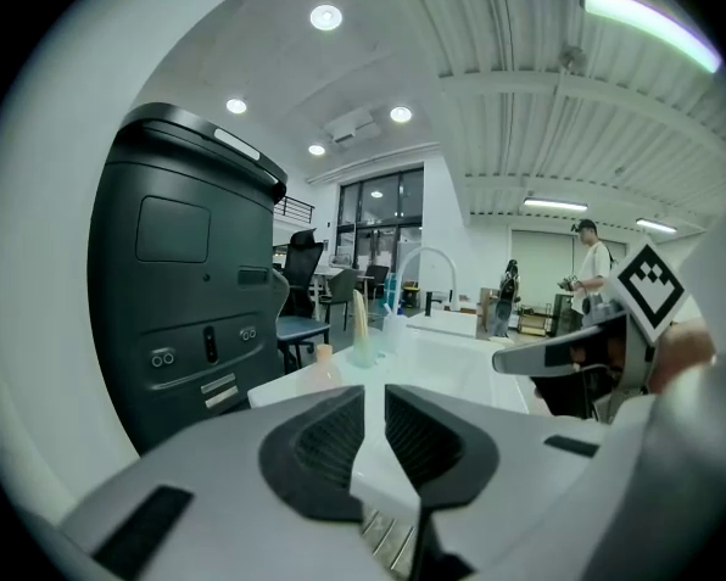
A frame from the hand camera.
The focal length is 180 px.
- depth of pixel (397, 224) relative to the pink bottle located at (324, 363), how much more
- 4.7m
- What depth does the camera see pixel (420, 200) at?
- 4.7m
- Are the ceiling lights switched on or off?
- Switched on
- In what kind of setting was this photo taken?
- It was taken indoors, in a bright room with white walls, a sink and office-style chairs.
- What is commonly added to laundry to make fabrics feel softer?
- Fabric softener
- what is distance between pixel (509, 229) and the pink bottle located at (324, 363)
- 4.9m
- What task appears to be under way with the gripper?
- The gripper appears to be held near a white sink, although the exact task is not clear.
